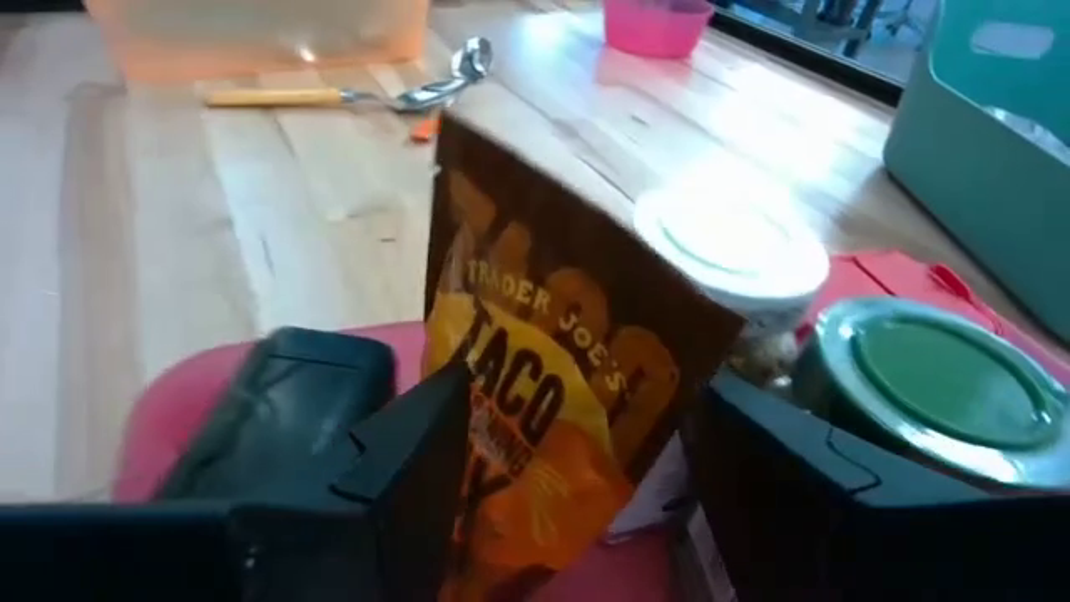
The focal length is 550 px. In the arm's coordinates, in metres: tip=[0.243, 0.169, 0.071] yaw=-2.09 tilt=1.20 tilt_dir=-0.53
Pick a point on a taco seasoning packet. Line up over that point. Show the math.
Taco seasoning packet: at (535, 402)
Spot straight below the gripper: (585, 390)
Gap right in the picture: about -0.010 m
Gap up in the picture: about -0.009 m
Picture right, in the arm's axes = (cos(yaw), sin(yaw)) = (cos(-2.09), sin(-2.09)) = (-0.496, -0.868)
Picture up, in the arm's axes = (-sin(yaw), cos(yaw)) = (0.868, -0.496)
Move = gap right * picture right + gap up * picture up = -0.010 * (-0.496, -0.868) + (-0.009) * (0.868, -0.496) = (-0.003, 0.013) m
New position = tip + move = (0.243, 0.169) + (-0.003, 0.013) = (0.240, 0.182) m
Length of the move = sqrt((-0.003)^2 + 0.013^2) = 0.013 m
Already lined up (within 0.02 m)? 0.013 < 0.02, so yes
